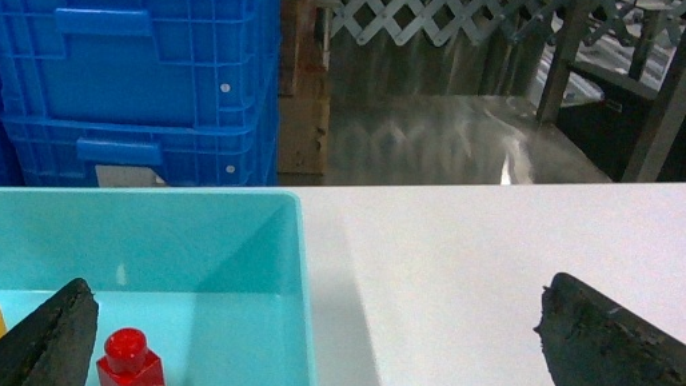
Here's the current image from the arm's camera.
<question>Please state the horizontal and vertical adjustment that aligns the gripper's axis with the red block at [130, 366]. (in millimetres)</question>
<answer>left: 97 millimetres, down: 206 millimetres</answer>
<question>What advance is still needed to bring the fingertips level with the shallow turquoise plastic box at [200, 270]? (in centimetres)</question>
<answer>roughly 26.2 centimetres</answer>
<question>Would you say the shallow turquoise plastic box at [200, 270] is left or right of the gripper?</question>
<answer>left</answer>
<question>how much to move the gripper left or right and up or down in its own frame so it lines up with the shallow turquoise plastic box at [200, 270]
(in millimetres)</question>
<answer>left: 67 millimetres, down: 225 millimetres</answer>
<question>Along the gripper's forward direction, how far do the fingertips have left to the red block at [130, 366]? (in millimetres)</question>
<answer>roughly 150 millimetres</answer>
